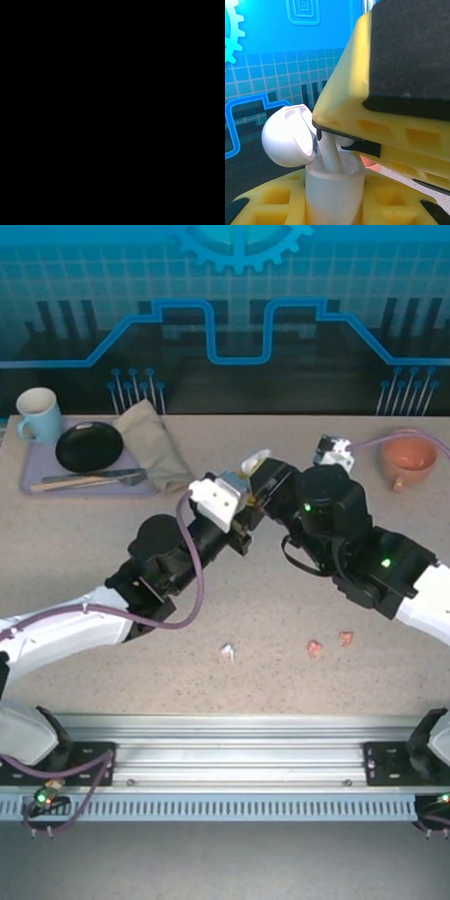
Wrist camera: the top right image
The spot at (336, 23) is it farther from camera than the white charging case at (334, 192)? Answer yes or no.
yes
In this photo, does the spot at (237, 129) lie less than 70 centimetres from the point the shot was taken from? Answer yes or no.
yes
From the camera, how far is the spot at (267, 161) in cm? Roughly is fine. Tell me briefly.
It's about 56 centimetres away.
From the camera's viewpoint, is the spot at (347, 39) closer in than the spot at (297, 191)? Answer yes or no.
no
